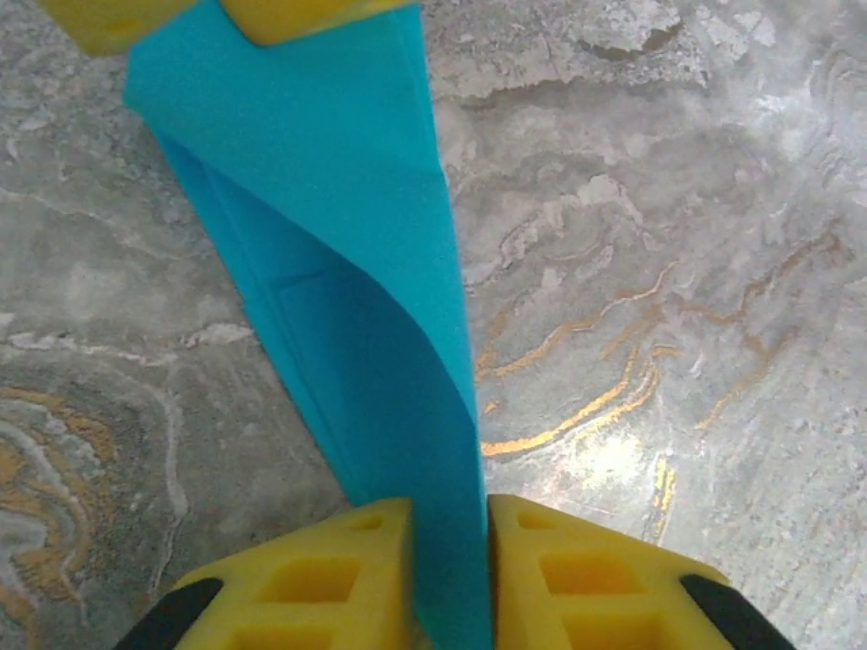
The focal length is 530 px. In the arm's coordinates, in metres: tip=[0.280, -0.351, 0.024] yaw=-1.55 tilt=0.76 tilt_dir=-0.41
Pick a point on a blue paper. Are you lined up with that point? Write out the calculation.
Blue paper: at (300, 142)
Spot straight below the gripper: (447, 525)
Error right in the image: about -0.029 m
Error up in the image: about 0.067 m
Image right, in the arm's axes = (cos(yaw), sin(yaw)) = (cos(-1.55), sin(-1.55)) = (0.021, -1.000)
Image up, in the arm's axes = (-sin(yaw), cos(yaw)) = (1.000, 0.021)
Move = error right * image right + error up * image up = -0.029 * (0.021, -1.000) + 0.067 * (1.000, 0.021) = (0.066, 0.030) m
Target = tip + move = (0.280, -0.351) + (0.066, 0.030) = (0.346, -0.321) m
Length of the move = sqrt(0.066^2 + 0.030^2) = 0.072 m
Lined up (within 0.02 m)? 0.072 >= 0.02, so no
